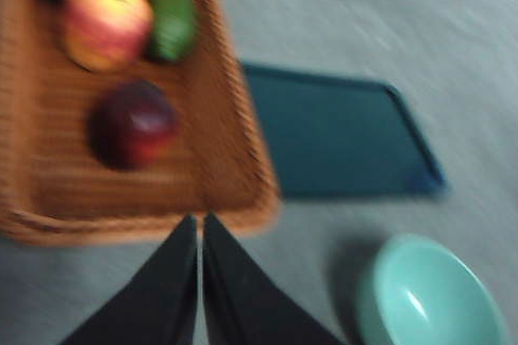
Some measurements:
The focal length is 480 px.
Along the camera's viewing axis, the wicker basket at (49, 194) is 337 millimetres out.
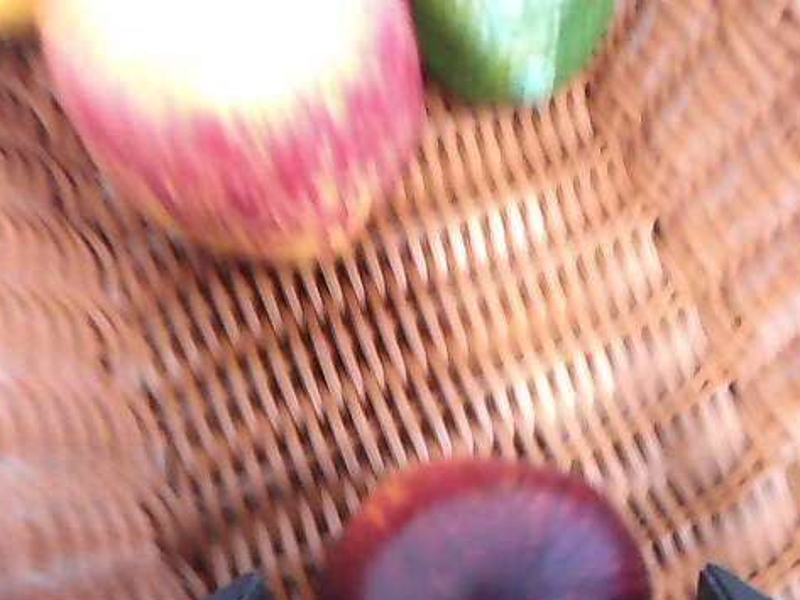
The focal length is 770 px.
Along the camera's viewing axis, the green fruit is 163 millimetres out.
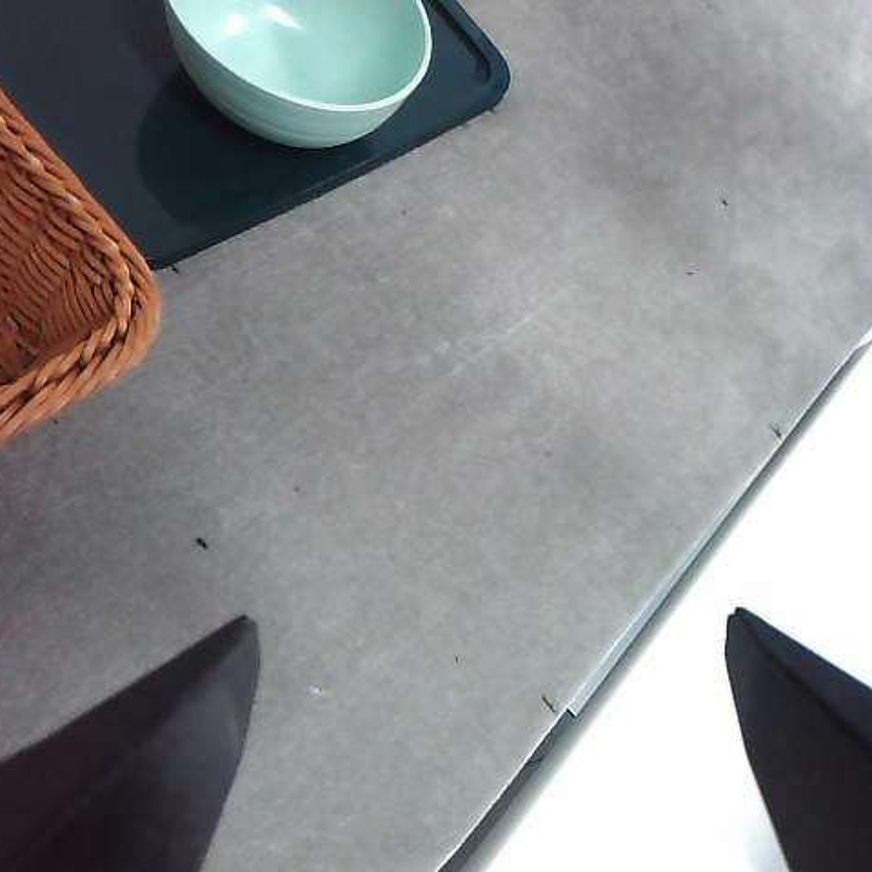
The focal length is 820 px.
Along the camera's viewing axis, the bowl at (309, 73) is 424 millimetres out.
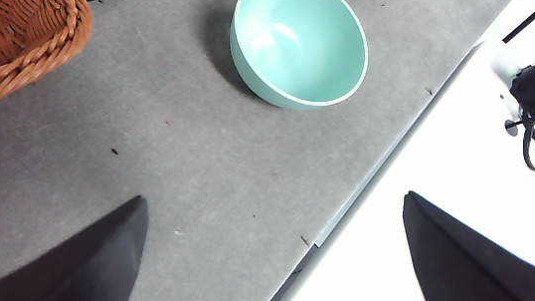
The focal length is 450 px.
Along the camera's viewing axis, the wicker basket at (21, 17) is 303 millimetres out.
